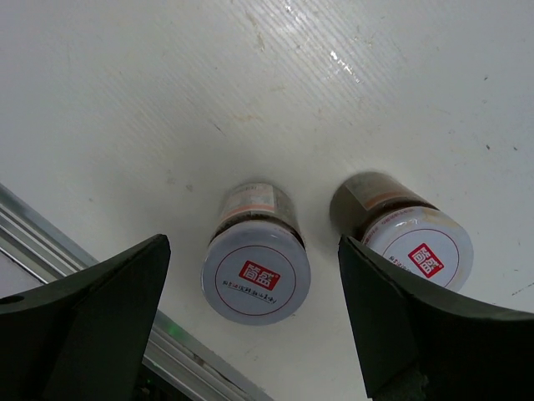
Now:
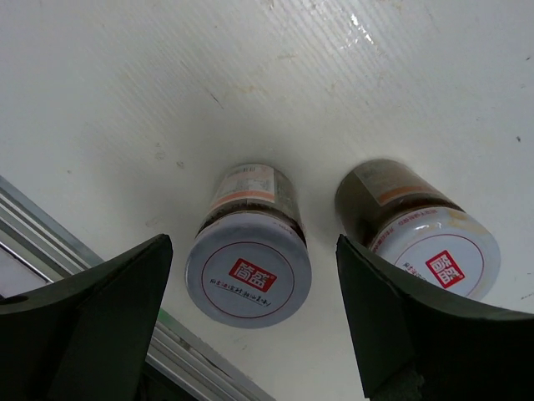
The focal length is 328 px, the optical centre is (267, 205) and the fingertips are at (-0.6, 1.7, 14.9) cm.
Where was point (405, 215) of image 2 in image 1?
[387, 216]
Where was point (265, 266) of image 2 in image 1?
[270, 267]
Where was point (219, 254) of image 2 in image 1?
[230, 258]
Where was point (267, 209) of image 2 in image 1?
[268, 218]
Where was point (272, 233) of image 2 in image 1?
[274, 237]
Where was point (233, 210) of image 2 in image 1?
[239, 220]
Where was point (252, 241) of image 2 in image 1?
[257, 245]
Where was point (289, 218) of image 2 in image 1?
[288, 225]
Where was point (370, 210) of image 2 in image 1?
[359, 215]
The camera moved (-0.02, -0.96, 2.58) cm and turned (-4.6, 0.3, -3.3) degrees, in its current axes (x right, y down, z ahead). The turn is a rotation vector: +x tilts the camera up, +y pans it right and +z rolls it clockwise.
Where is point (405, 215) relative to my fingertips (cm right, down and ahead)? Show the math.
Same point in image 1: (387, 216)
Lens distortion: small
With the camera's turn undone = (387, 216) rotated by (4.6, -0.3, 3.3) degrees = (385, 197)
Parallax in x = 385 − 405 = -20 px
Pixels from centre = 385 − 267 = 118 px
Depth = (focal length × move right − pixels from centre × move ahead) ÷ parallax = (328 × (-0.02) − 118 × 2.58) ÷ (-20) = (-6.56 − 304.44) ÷ (-20) = -311 ÷ (-20) = 15.6 cm
Right of the camera = (x − centre x) × depth ÷ focal length = (405 − 267) × 15.6 ÷ 328 = 6.6 cm
Down from the camera = (y − centre y) × depth ÷ focal length = (215 − 205) × 15.6 ÷ 328 = 0.5 cm
From the fingertips = (right, down, depth) − fingertips = (6.6, 0.5, 15.6) − (-0.6, 1.7, 14.9) = (7.2, -1.2, 0.7) cm
Would closing now pinch that exact spot? no
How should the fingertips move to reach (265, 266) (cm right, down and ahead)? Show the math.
Same point in image 1: (270, 267)
Lens distortion: small
With the camera's turn undone = (270, 267) rotated by (4.6, -0.3, 3.3) degrees = (265, 240)
Parallax in y = 240 − 266 = -26 px
Pixels from centre = 240 − 205 = 35 px
Depth = (focal length × move down − pixels from centre × move ahead) ÷ parallax = (328 × (-0.96) − 35 × 2.58) ÷ (-26) = (-314.88 − 90.3) ÷ (-26) = -405.18 ÷ (-26) = 15.6 cm
Right of the camera = (x − centre x) × depth ÷ focal length = (265 − 267) × 15.6 ÷ 328 = -0.1 cm
Down from the camera = (y − centre y) × depth ÷ focal length = (266 − 205) × 15.6 ÷ 328 = 2.9 cm
From the fingertips = (right, down, depth) − fingertips = (-0.1, 2.9, 15.6) − (-0.6, 1.7, 14.9) = (0.5, 1.2, 0.7) cm
Would closing now pinch that exact spot? maybe
